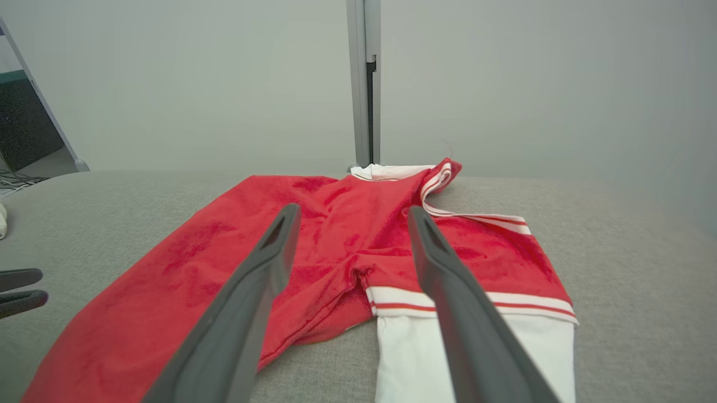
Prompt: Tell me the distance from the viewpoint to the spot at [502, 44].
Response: 52.3 cm

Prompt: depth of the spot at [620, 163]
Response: 58.8 cm

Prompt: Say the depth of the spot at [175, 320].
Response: 20.0 cm

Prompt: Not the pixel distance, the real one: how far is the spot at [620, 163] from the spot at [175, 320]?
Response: 83.4 cm

